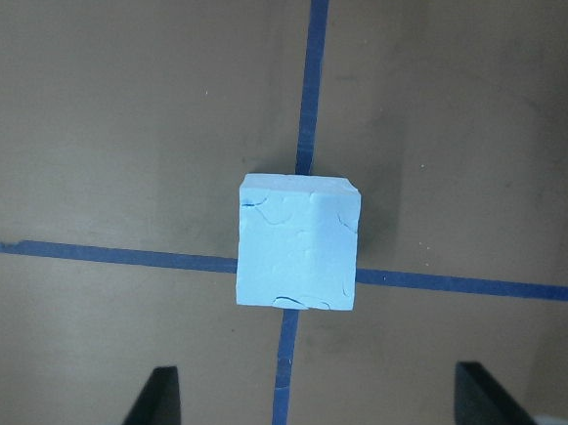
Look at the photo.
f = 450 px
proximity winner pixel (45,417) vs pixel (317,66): pixel (317,66)
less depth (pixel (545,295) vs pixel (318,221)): pixel (318,221)
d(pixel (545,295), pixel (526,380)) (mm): 62
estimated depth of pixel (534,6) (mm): 265
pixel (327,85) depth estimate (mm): 275
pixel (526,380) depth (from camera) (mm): 312
